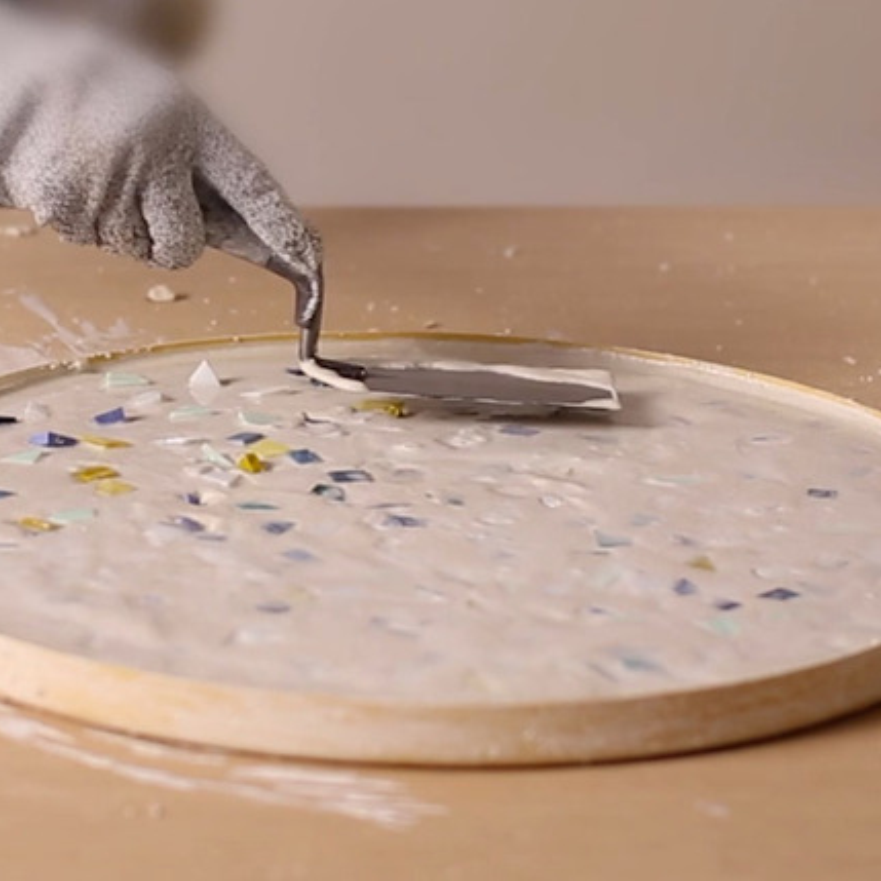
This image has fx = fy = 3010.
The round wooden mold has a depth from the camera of 1.19 m.
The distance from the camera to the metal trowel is 1.39 m.
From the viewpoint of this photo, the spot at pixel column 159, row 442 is 1.31 m away.
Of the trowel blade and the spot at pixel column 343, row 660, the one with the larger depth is the trowel blade.
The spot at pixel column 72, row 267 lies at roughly 1.66 m from the camera.
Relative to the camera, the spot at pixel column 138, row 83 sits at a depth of 1.44 m.
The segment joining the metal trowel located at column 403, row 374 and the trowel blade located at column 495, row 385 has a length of 0.05 m.
